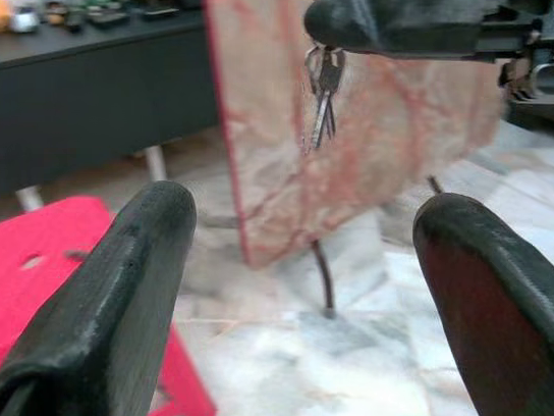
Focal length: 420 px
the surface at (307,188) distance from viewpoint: 83 cm
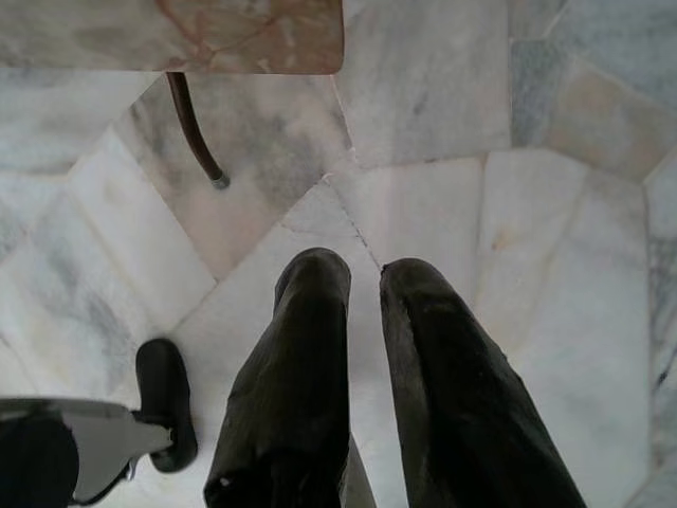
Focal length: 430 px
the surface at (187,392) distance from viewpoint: 64 cm
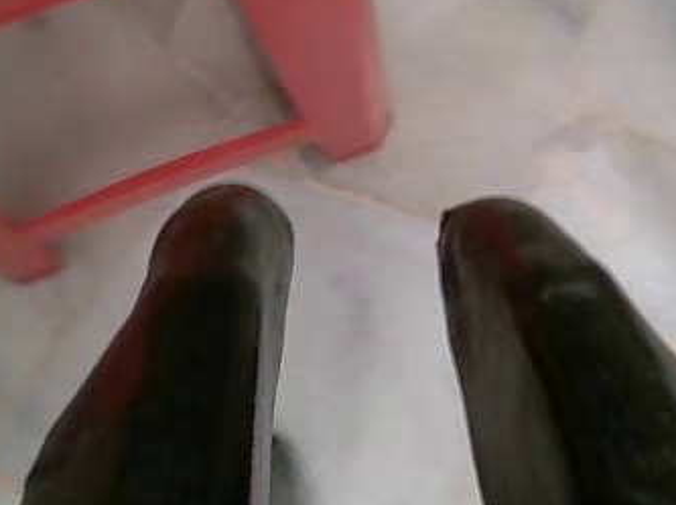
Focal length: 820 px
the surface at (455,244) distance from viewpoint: 10 cm
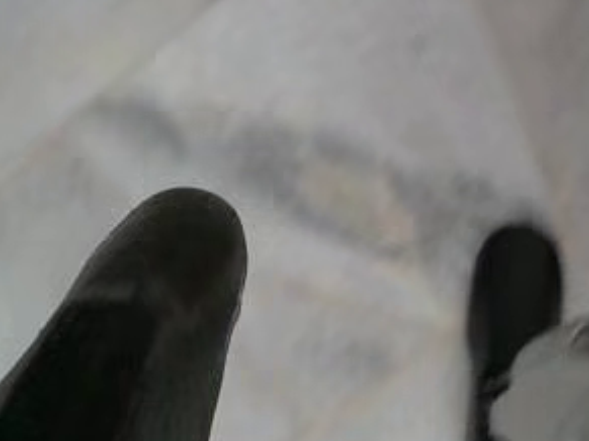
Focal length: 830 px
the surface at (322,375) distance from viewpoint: 64 cm
